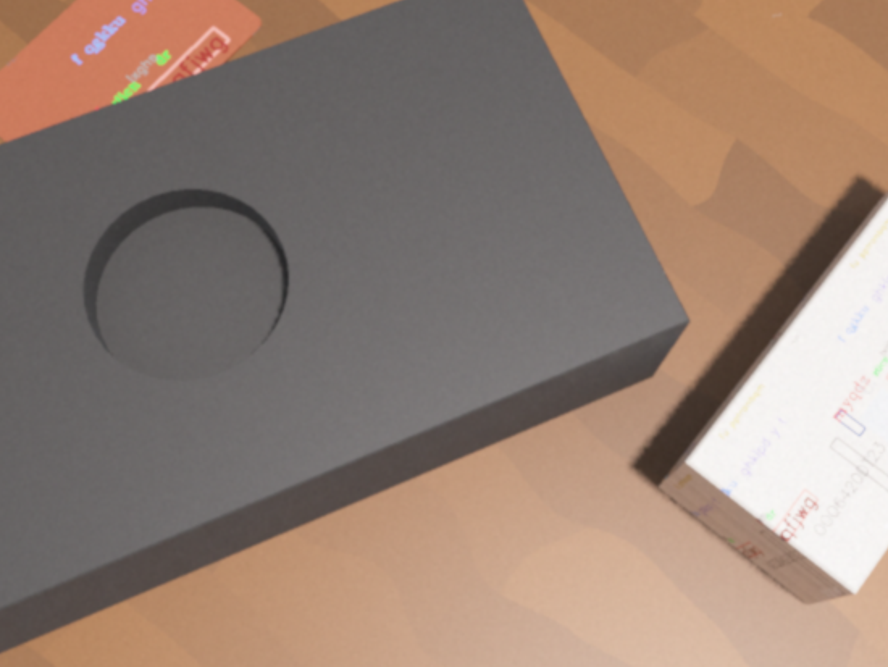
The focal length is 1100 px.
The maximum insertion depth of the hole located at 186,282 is 12 mm.
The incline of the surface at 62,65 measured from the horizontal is 0°.
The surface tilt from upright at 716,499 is 0°.
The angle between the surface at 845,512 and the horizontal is 0°.
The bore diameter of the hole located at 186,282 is 53 mm.
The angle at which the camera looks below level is 72°.
